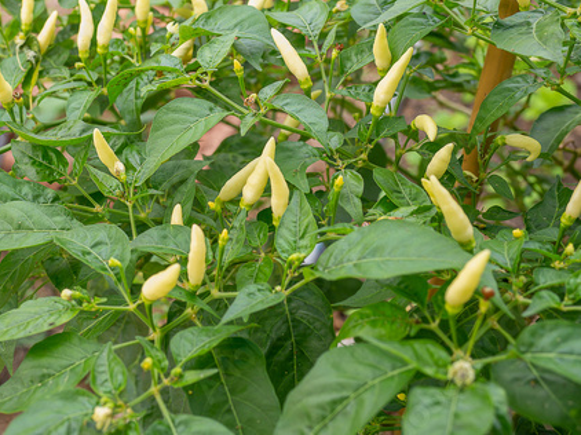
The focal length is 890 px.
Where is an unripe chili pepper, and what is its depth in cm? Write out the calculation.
Location: (453, 215)
Endpoints: (431, 175), (471, 248)
Size in pixels = √((471 − 431)² + (248 − 175)²) = 83 px
Real size ≈ 4.9 cm
Distance = focal length × real size ÷ size in pixels = 890 × 4.9 ÷ 83 = 52.5 cm
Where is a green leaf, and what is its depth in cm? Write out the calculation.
Location: (390, 252)
Endpoints: (318, 260), (467, 252)
Size in pixels = √((467 − 318)² + (260 − 252)²) = 149 px
Real size ≈ 8.3 cm
Distance = focal length × real size ÷ size in pixels = 890 × 8.3 ÷ 149 = 49.6 cm
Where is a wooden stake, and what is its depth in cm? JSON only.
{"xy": [500, 57], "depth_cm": 73.5}
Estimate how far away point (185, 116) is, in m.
0.62
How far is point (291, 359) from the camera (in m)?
0.58
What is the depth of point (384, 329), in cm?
50.4
